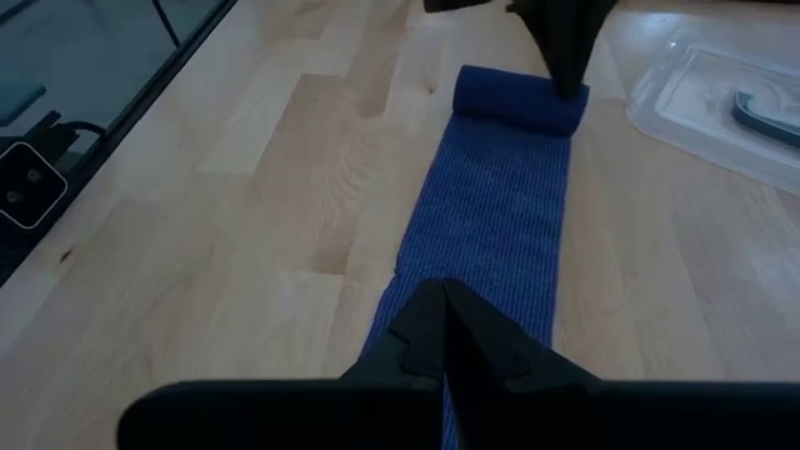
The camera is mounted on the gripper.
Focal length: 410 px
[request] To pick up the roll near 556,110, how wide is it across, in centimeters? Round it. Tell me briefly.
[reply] The roll near 556,110 is approximately 4 centimeters in width.
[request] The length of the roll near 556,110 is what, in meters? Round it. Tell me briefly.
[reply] The object referred to as the roll near 556,110 is roughly 0.10 meters long.
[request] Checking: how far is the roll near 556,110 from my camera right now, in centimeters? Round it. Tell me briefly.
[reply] Seen from the camera, the roll near 556,110 lies at a depth of 31 centimeters.
